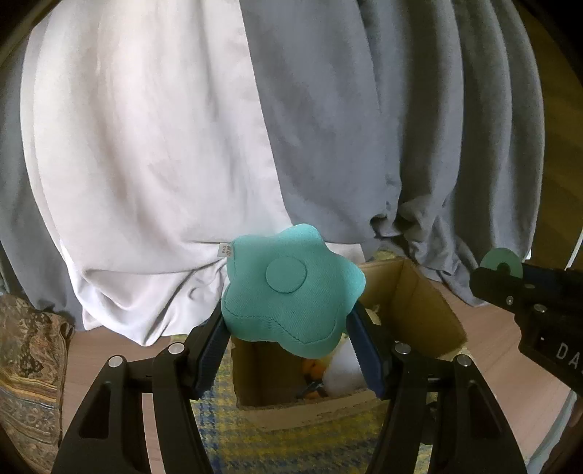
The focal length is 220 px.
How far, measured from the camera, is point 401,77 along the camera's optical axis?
11.69 inches

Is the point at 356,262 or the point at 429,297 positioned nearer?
the point at 429,297

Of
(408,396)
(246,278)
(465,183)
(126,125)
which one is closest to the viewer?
(408,396)

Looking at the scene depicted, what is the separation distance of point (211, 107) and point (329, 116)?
0.164 meters

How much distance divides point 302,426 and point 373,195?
37.1cm

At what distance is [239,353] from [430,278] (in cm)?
44.5

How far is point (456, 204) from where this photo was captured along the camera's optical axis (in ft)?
1.363

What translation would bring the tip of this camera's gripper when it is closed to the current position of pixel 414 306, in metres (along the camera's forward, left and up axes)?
(0.135, -0.173, -0.046)

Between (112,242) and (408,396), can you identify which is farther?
(112,242)

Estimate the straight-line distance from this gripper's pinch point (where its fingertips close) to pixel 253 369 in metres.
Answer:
0.193

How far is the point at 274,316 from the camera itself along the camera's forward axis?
0.100m

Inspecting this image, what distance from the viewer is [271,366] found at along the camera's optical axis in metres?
0.309

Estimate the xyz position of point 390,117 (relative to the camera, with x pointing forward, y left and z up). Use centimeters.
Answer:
(34.0, -19.4, 24.5)

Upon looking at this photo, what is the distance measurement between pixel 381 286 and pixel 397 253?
0.862 feet

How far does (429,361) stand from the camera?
0.214 ft

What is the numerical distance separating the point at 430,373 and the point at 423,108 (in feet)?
1.366

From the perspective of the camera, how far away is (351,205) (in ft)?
1.237

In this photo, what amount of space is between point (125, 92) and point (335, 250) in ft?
1.598

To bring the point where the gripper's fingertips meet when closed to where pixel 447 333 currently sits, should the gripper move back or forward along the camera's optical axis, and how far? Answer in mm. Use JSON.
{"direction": "forward", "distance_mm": 65}

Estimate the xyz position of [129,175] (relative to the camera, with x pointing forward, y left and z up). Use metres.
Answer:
(0.249, 0.227, 0.103)

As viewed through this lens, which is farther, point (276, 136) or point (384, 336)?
point (276, 136)

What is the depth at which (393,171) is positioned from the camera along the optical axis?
36.4cm

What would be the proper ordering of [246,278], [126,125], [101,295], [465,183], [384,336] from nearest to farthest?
[384,336] < [246,278] < [126,125] < [101,295] < [465,183]

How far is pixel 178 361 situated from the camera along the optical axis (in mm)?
67

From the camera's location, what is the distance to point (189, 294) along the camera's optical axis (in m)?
0.377

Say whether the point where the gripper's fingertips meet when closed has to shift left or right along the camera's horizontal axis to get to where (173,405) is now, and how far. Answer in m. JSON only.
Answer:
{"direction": "left", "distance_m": 0.033}

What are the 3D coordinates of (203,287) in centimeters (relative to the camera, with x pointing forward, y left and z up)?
(40.7, 16.4, -7.7)
